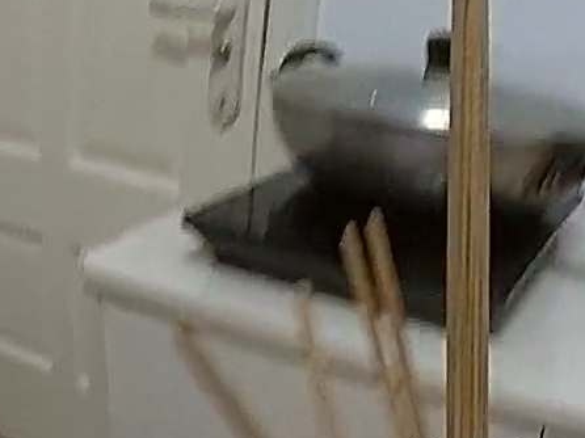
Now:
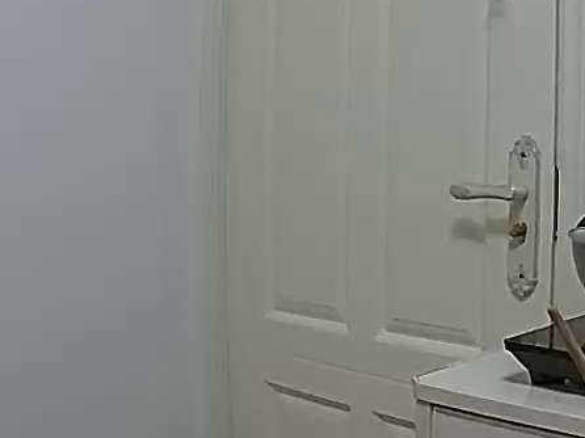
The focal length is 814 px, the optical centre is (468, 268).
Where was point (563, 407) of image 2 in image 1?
[243, 298]
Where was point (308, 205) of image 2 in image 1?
[2, 13]
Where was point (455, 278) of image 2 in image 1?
[153, 101]
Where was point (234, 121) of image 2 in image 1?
out of view
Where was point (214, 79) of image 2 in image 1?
out of view
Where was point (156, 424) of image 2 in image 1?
out of view
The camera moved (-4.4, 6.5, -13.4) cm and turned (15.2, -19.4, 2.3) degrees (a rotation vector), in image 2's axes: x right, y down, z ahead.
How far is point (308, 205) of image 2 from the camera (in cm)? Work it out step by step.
In image 1: (2, 13)
Lens distortion: too large to triangulate
Depth by eye ≈ 158.8 cm
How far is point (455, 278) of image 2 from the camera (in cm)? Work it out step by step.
In image 1: (153, 101)
Lens distortion: too large to triangulate
Depth by eye ≈ 139.0 cm
